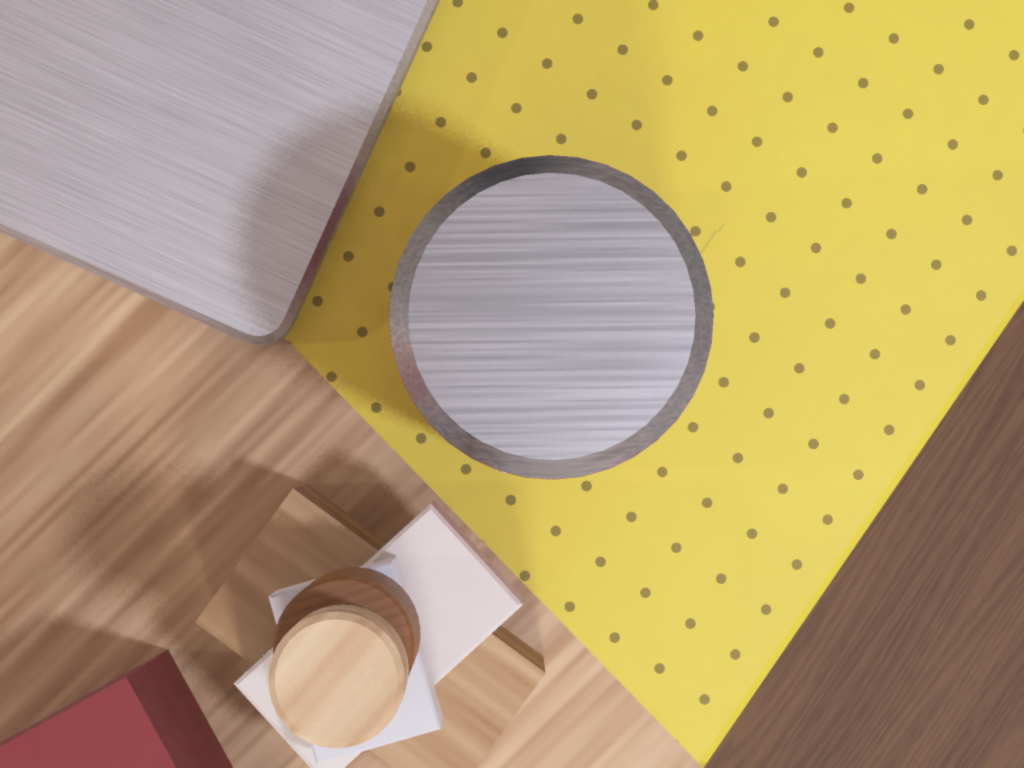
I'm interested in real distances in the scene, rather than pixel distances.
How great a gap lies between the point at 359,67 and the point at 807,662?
0.761 meters

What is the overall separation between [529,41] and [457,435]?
156mm

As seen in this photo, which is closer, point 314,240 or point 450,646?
point 450,646

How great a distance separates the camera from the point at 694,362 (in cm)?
52.2

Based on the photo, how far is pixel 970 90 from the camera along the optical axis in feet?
2.112

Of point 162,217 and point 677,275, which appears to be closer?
point 677,275

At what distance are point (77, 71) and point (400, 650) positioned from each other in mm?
202

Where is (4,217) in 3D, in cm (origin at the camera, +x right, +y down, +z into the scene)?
(-12.4, -4.1, 63.1)

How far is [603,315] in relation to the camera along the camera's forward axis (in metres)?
0.521

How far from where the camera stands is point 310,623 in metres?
0.492

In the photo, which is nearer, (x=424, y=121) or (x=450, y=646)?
(x=450, y=646)

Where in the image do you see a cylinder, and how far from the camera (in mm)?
(338, 676), 492 mm

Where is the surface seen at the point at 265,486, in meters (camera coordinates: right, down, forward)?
(-0.061, 0.025, 0.642)

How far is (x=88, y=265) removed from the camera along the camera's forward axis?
63.1cm

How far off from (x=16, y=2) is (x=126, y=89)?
0.113 feet

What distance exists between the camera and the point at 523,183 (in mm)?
521

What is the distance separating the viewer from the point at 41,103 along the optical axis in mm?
631

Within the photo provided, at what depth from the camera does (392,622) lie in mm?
514
